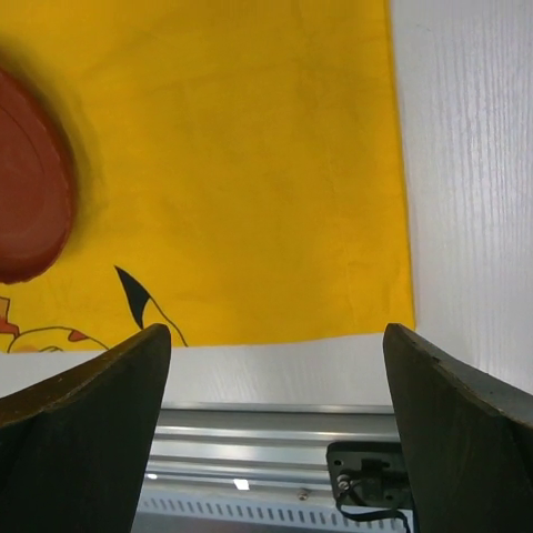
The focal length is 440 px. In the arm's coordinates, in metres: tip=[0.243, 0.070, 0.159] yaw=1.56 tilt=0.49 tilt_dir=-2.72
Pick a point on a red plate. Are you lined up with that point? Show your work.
Red plate: pixel (1, 160)
Where the gripper would land: (328, 209)
Offset right in the picture ≈ -0.235 m
Offset up in the picture ≈ 0.021 m
Picture right, in the arm's axes = (cos(yaw), sin(yaw)) = (cos(1.56), sin(1.56)) = (0.011, 1.000)
Picture up, in the arm's axes = (-sin(yaw), cos(yaw)) = (-1.000, 0.011)
Move = offset right · picture right + offset up · picture up = -0.235 · (0.011, 1.000) + 0.021 · (-1.000, 0.011) = (-0.024, -0.235) m
New position = tip + move = (0.243, 0.070) + (-0.024, -0.235) = (0.219, -0.165) m
Distance to move = √((-0.024)² + (-0.235)²) = 0.236 m
Lined up (within 0.02 m)? 0.236 ≥ 0.02, so no
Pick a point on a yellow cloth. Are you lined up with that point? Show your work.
Yellow cloth: pixel (231, 124)
Where the gripper would land: (328, 209)
Offset right in the picture ≈ -0.063 m
Offset up in the picture ≈ 0.050 m
Picture right, in the arm's axes = (cos(yaw), sin(yaw)) = (cos(1.56), sin(1.56)) = (0.011, 1.000)
Picture up, in the arm's axes = (-sin(yaw), cos(yaw)) = (-1.000, 0.011)
Move = offset right · picture right + offset up · picture up = -0.063 · (0.011, 1.000) + 0.050 · (-1.000, 0.011) = (-0.051, -0.062) m
New position = tip + move = (0.243, 0.070) + (-0.051, -0.062) = (0.192, 0.008) m
Distance to move = √((-0.051)² + (-0.062)²) = 0.080 m
Lined up (within 0.02 m)? 0.080 ≥ 0.02, so no
